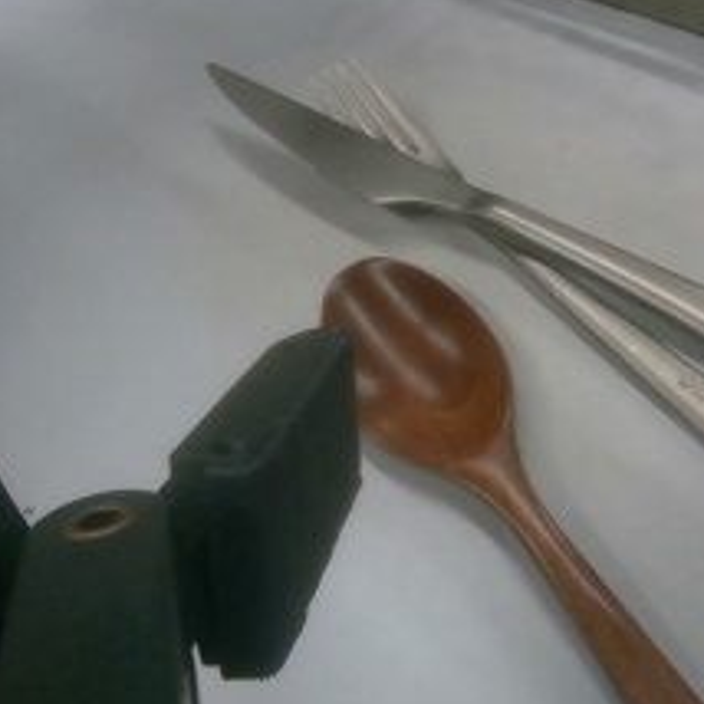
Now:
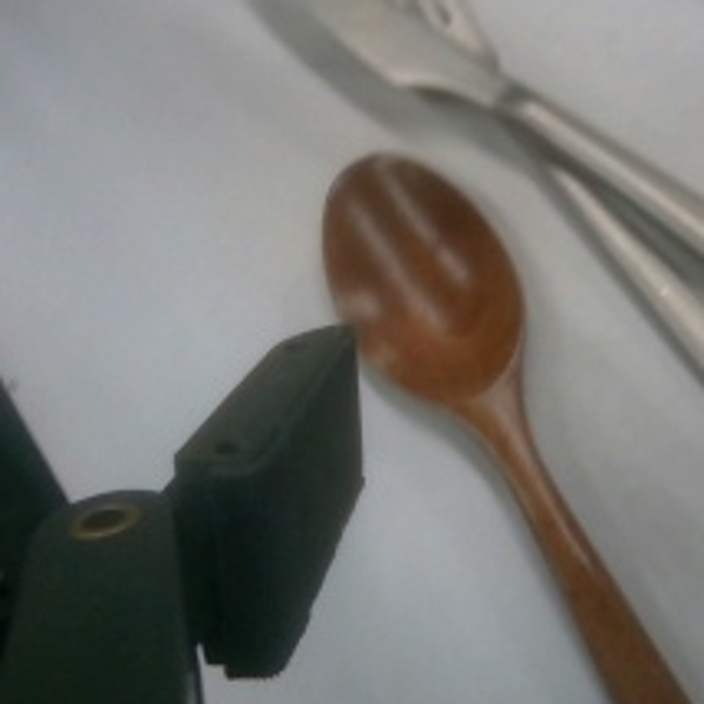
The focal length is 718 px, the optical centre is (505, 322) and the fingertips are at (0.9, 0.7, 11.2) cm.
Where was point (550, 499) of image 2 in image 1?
[554, 540]
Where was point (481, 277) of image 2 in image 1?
[469, 355]
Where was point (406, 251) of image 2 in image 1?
[398, 338]
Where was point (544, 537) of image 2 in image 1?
[553, 576]
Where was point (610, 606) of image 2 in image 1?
[626, 635]
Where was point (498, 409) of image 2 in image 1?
[496, 466]
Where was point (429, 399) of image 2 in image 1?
[429, 466]
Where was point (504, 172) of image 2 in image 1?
[478, 266]
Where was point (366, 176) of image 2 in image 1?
[360, 275]
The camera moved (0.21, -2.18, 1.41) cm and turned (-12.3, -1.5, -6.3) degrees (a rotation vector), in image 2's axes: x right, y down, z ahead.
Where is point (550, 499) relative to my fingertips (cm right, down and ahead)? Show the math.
In image 1: (554, 540)
Lens distortion: small
Corrected for the turn = (554, 540) rotated by (12.3, 1.5, 6.3) degrees = (556, 385)
Disparity in y = 385 - 499 = -114 px
Pixels from centre = 385 - 322 = 63 px
Depth = (focal length · move down - pixels from centre · move ahead) / disparity = (718 · (-2.18) - 63 · 1.41) / (-114) = (-1565.24 - 88.83) / (-114) = -1654.07 / (-114) = 14.5 cm
Right of the camera = (x - centre x) · depth / focal length = (550 - 505) · 14.5 / 718 = 0.9 cm
Down from the camera = (y - centre y) · depth / focal length = (499 - 322) · 14.5 / 718 = 3.6 cm
From the fingertips = (right, down, depth) - fingertips = (0.9, 3.6, 14.5) - (0.9, 0.7, 11.2) = (0.0, 2.9, 3.3) cm
Would closing now pinch that exact spot? no
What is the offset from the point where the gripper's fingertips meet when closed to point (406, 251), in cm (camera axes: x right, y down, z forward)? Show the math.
In image 1: (398, 338)
Lens distortion: small
Corrected for the turn = (398, 338) rotated by (12.3, 1.5, 6.3) degrees = (423, 172)
Disparity in y = 172 - 251 = -79 px
Pixels from centre = 172 - 322 = -150 px
Depth = (focal length · move down - pixels from centre · move ahead) / disparity = (718 · (-2.18) - (-150) · 1.41) / (-79) = (-1565.24 - (-211.5)) / (-79) = -1353.74 / (-79) = 17.1 cm
Right of the camera = (x - centre x) · depth / focal length = (406 - 505) · 17.1 / 718 = -2.4 cm
Down from the camera = (y - centre y) · depth / focal length = (251 - 322) · 17.1 / 718 = -1.7 cm
From the fingertips = (right, down, depth) - fingertips = (-2.4, -1.7, 17.1) - (0.9, 0.7, 11.2) = (-3.3, -2.4, 5.9) cm
Would closing now pinch that exact spot? no
